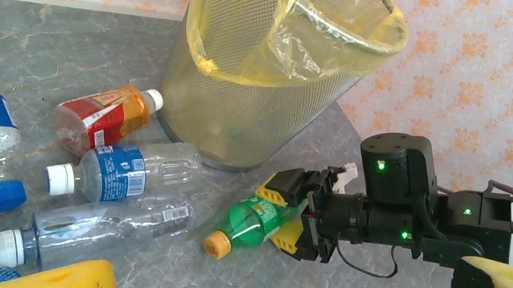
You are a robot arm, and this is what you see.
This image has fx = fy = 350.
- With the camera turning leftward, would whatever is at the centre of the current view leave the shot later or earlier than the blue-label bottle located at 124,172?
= earlier
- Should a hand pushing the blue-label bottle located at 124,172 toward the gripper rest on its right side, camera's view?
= no
